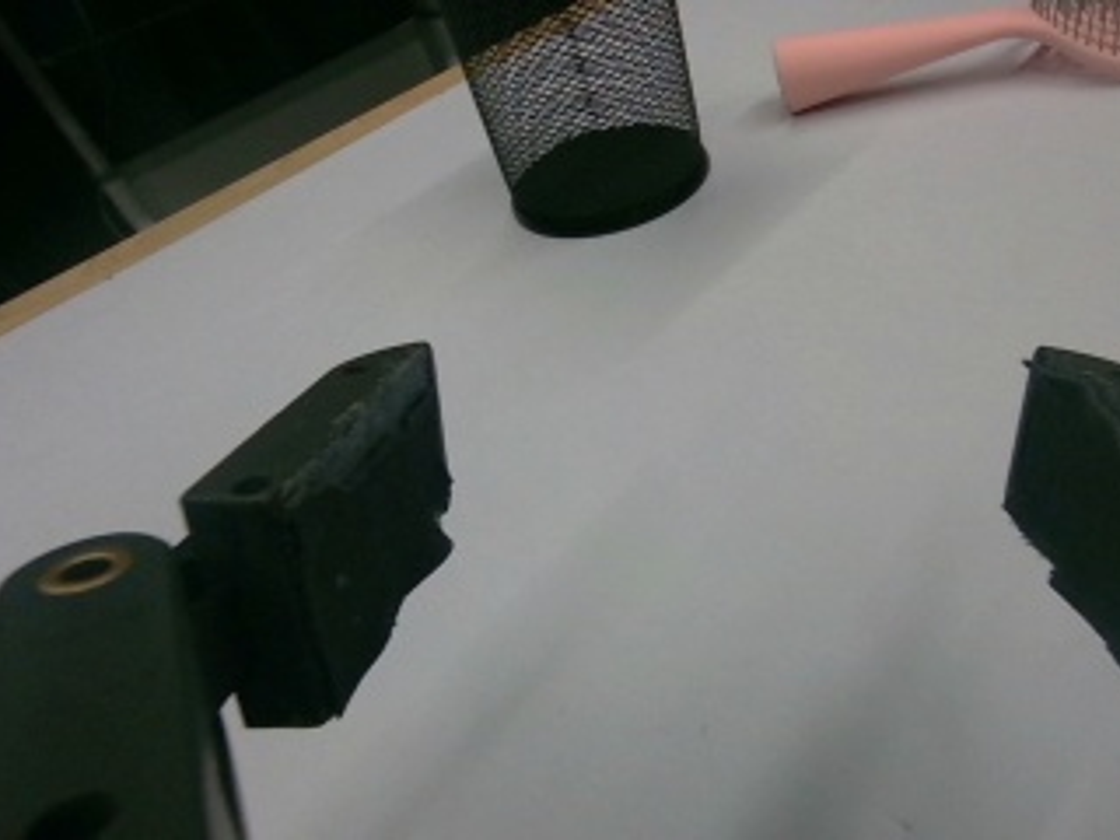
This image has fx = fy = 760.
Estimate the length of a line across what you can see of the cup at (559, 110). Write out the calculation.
True size ≈ 8.0 cm
Edges: (484, 125), (690, 84)
Size in the image = √((690 − 484)² + (125 − 84)²) = 210 px
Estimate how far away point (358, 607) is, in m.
0.081
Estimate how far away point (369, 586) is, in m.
0.083
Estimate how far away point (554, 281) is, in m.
0.271
